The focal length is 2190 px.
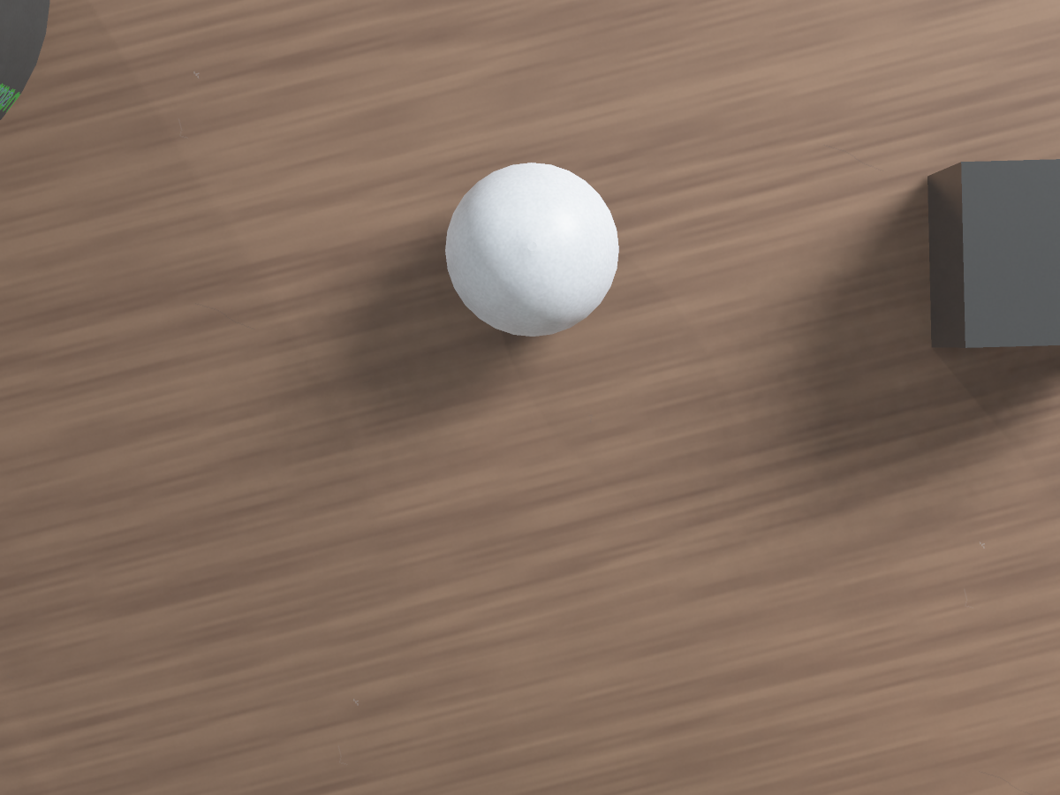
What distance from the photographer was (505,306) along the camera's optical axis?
1.608ft

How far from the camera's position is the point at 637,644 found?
1.725 feet

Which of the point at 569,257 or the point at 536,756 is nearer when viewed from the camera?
the point at 569,257

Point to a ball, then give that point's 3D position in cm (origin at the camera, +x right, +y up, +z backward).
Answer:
[532, 249], at (0.0, 3.3, -48.4)

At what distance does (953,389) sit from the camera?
1.721 feet

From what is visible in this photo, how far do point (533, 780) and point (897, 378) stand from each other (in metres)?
0.13

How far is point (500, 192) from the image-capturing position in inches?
19.27

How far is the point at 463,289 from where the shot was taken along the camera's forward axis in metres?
0.50

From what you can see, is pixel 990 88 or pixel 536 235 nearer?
pixel 536 235

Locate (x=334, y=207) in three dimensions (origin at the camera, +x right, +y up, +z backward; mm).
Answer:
(-47, 45, -523)

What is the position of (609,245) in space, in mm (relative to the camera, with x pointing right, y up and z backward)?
(18, 34, -494)

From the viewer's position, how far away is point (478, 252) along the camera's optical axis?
48.8cm

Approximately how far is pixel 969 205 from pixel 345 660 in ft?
0.59

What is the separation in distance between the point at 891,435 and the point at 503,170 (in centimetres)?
11.4

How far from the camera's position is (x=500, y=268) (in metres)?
0.49

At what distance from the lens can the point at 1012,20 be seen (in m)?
0.52

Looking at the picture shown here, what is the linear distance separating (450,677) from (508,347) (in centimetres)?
8.0
